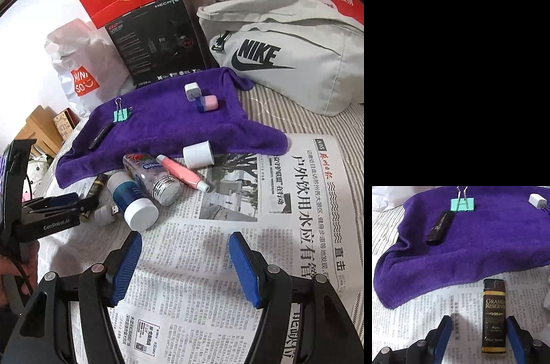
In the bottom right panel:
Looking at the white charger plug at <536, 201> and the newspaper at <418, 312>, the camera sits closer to the newspaper.
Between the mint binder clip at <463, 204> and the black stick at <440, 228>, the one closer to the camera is the black stick.
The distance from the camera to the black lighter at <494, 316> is twelve centimetres.
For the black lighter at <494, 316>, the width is two centimetres.
